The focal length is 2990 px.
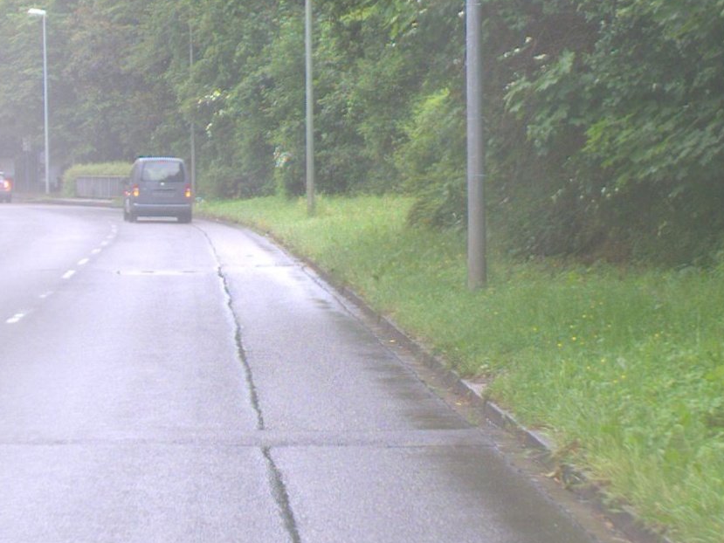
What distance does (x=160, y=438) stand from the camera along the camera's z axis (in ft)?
53.4

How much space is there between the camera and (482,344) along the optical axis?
22.0 m

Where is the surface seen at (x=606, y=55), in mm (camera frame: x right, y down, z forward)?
(2383, -2099, 29267)

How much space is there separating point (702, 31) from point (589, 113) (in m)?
2.83

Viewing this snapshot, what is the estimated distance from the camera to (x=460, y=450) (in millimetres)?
16490

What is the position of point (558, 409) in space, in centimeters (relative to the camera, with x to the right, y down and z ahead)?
(111, 78, 1703)

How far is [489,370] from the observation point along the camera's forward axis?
804 inches

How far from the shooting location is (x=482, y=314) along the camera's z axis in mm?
24778

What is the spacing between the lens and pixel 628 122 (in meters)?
28.1

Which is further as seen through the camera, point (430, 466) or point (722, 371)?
point (722, 371)

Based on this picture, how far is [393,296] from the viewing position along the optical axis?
3063 cm

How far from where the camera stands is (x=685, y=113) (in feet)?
90.4

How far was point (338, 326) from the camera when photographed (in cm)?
2808

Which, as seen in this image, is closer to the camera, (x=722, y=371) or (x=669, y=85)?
(x=722, y=371)

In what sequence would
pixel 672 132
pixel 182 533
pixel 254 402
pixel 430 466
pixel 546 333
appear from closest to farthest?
pixel 182 533 < pixel 430 466 < pixel 254 402 < pixel 546 333 < pixel 672 132

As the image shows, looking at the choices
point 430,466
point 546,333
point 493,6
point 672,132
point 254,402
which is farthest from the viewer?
point 493,6

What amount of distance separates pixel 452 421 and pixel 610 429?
386cm

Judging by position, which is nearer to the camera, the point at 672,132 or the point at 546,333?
the point at 546,333

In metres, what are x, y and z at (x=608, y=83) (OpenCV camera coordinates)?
(2.30, -1.75, 28.10)

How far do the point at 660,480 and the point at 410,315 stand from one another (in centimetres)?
1576

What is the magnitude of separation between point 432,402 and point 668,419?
5.72 metres

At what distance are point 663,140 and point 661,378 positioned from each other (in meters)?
10.9

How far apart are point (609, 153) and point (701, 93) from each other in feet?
3.72
